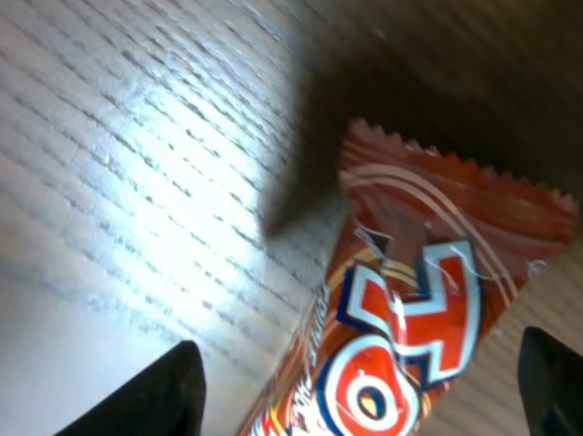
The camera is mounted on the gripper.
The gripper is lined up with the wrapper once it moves 21 millimeters to the right and 29 millimeters up.
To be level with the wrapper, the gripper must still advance 9 millimeters.
